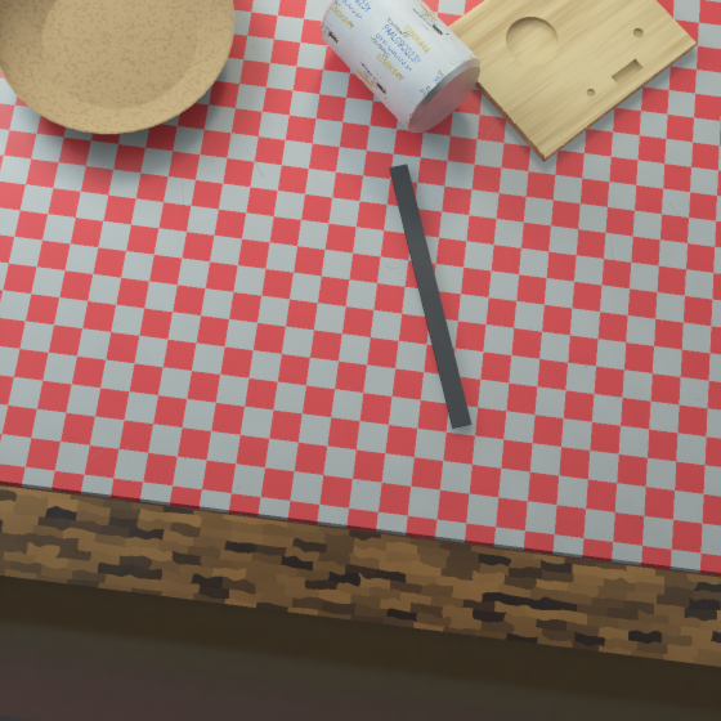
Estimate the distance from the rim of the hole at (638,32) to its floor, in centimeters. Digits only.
0.4
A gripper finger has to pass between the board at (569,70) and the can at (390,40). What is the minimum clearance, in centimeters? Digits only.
1.4
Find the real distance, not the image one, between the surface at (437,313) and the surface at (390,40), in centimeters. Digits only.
20.4
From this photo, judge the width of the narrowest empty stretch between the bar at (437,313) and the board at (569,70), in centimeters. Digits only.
8.8
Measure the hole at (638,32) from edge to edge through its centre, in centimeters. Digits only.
0.9
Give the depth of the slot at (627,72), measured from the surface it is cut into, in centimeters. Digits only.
0.5
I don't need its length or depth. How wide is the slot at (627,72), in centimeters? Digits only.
1.0
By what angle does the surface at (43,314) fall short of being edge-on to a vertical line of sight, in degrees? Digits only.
90
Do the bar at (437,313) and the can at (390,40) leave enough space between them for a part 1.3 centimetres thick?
Yes
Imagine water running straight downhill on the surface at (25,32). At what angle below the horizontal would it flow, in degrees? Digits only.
28
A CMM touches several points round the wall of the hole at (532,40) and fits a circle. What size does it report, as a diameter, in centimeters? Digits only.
4.4
